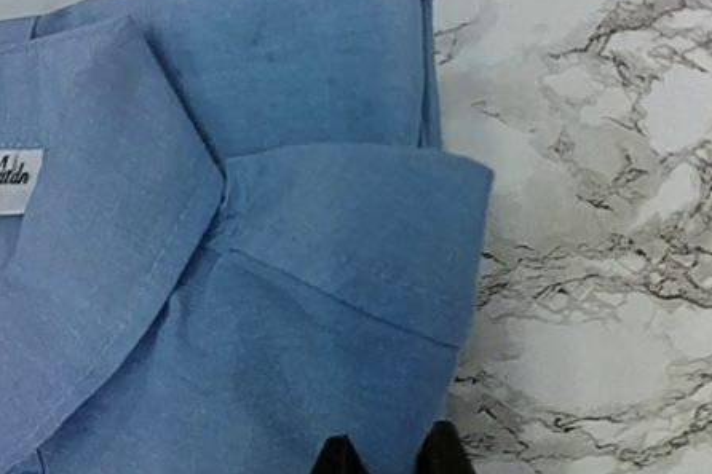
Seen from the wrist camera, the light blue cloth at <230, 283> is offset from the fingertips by three centimetres left.
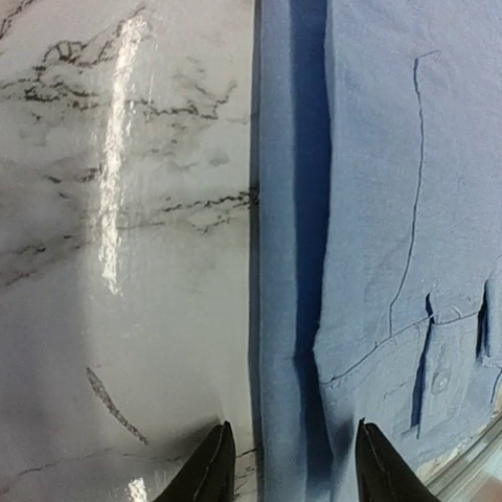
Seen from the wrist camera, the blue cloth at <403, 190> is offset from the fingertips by four centimetres right.
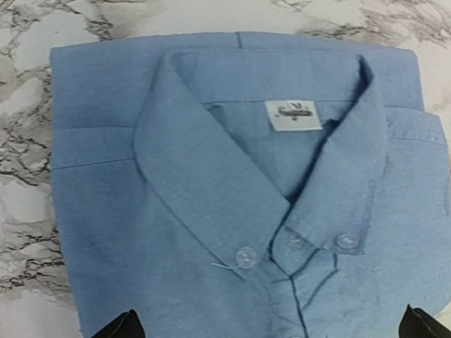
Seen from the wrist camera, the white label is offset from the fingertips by one centimetre right.
